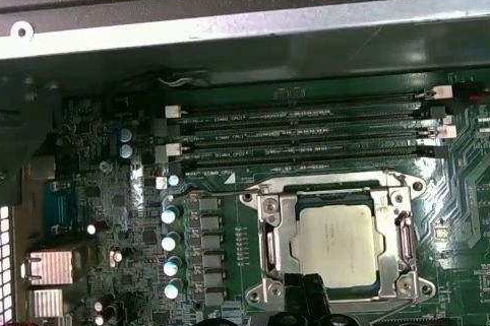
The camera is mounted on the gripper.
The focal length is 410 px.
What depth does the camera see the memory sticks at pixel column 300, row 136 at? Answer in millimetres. 226 millimetres
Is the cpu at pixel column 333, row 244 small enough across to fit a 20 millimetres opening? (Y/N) N
